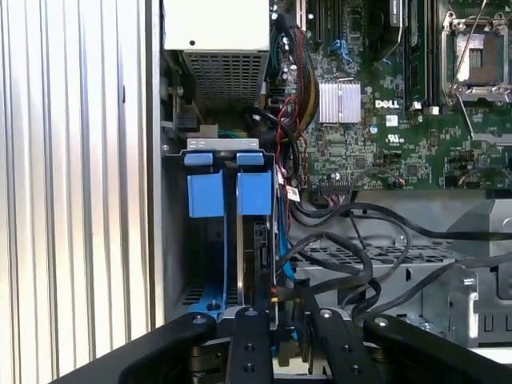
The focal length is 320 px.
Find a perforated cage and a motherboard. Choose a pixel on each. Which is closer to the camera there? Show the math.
Perforated cage: pixel (228, 76), depth: about 22.6 cm
Motherboard: pixel (414, 111), depth: about 33.7 cm
Depths: 22.6 < 33.7
Closer to the camera: perforated cage
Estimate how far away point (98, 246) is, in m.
0.338
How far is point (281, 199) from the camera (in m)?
0.271
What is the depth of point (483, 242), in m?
0.271
